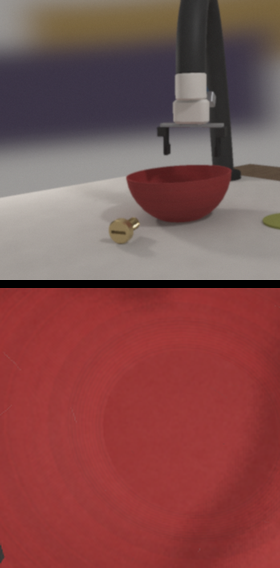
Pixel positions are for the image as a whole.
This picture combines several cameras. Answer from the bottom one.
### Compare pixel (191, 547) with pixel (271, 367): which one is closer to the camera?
Pixel (271, 367).

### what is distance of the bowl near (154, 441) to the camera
22.0 cm.

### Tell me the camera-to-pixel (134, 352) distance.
20.4 cm.

